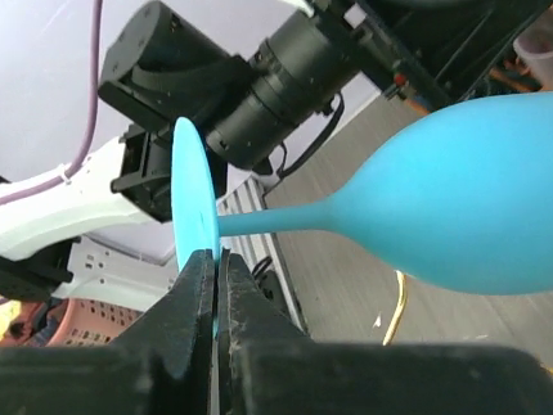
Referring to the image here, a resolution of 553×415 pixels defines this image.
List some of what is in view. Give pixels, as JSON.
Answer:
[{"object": "blue wine glass", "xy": [502, 212]}]

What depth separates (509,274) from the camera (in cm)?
18.0

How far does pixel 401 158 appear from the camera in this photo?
181 mm

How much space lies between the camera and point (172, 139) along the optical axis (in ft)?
1.108

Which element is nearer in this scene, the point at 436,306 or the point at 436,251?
the point at 436,251

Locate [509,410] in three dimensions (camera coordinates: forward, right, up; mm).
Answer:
(34, 15, -13)

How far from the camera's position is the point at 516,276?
7.13 inches

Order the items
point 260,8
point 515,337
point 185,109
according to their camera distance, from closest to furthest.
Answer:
1. point 185,109
2. point 515,337
3. point 260,8

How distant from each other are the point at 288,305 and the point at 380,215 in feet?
1.936

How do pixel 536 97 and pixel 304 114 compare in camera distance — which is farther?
pixel 304 114

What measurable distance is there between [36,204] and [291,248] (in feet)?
1.499

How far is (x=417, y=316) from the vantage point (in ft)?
2.022

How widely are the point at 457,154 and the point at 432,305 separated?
470 mm

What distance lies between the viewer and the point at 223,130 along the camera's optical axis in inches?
13.08

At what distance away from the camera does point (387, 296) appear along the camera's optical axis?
655mm

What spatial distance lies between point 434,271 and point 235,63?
0.182 m

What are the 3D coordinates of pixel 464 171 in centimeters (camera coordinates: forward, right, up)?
(17.2, 6.1, 1.2)

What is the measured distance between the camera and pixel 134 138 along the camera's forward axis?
1.257 feet
